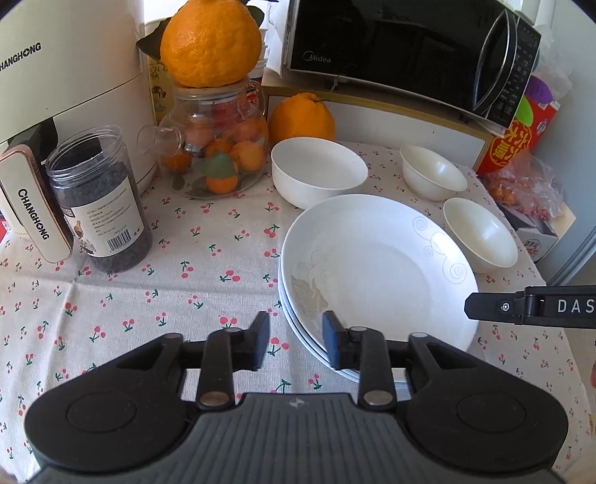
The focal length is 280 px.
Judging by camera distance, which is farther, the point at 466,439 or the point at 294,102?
the point at 294,102

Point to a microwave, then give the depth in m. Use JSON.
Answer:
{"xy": [410, 48], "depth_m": 0.300}

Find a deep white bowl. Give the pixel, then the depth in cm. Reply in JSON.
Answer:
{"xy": [319, 171], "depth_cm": 32.9}

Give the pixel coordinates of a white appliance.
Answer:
(70, 86)

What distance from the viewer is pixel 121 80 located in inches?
7.09

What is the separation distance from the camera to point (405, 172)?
1.177 ft

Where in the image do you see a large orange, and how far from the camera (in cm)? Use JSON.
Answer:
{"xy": [210, 41], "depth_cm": 16.5}

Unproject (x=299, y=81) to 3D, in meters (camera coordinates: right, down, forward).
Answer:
(0.008, -0.292, 0.407)

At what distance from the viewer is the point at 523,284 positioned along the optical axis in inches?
11.03

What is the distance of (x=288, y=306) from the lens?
17.7 cm

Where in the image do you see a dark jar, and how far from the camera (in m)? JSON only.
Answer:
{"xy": [100, 197], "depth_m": 0.164}

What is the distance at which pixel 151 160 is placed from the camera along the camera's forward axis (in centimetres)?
27.2

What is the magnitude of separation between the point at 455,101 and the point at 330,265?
38.5 centimetres

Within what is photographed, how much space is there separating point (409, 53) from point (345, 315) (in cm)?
38.2

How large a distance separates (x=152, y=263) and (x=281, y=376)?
153 mm

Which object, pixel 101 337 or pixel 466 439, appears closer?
pixel 466 439

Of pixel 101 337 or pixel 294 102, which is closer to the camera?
pixel 101 337

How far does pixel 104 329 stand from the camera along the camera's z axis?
0.183m

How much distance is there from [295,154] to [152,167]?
0.171m

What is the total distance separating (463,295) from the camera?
0.199 meters

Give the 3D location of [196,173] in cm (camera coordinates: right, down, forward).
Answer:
(-10.5, -8.5, 27.5)

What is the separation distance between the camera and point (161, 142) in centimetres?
22.8
